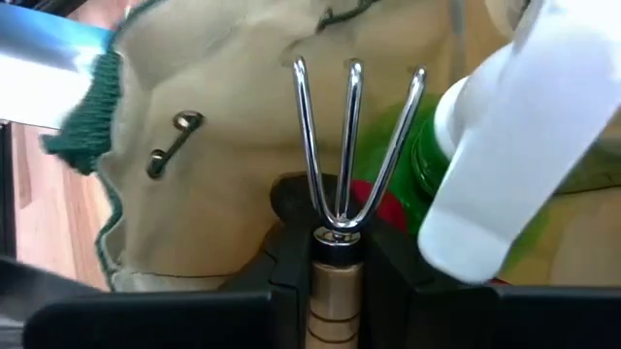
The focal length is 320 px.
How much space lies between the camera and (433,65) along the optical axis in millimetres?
214

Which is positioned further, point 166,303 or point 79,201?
point 79,201

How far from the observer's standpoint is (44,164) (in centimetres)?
32.0

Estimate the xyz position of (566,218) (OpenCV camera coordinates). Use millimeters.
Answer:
(137, 24, 166)

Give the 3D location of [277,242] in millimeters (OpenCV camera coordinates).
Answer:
(-8, 17, 79)

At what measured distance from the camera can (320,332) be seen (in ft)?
0.30

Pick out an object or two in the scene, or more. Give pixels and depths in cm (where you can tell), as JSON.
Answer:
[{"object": "three-tined hand fork", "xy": [350, 136], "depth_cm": 9.3}, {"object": "green spray bottle", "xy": [505, 154]}]

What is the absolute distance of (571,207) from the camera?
0.547 feet

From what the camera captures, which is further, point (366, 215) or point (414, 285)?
point (366, 215)

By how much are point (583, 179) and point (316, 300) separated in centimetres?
16.7

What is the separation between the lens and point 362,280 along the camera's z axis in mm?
89

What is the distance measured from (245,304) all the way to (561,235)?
192mm

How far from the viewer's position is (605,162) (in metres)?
0.16

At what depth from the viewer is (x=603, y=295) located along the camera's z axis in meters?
0.04

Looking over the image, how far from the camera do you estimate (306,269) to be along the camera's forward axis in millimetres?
71

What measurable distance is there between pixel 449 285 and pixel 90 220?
0.31 metres

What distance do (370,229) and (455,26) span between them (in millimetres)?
195

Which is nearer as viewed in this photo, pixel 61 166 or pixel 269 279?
pixel 269 279
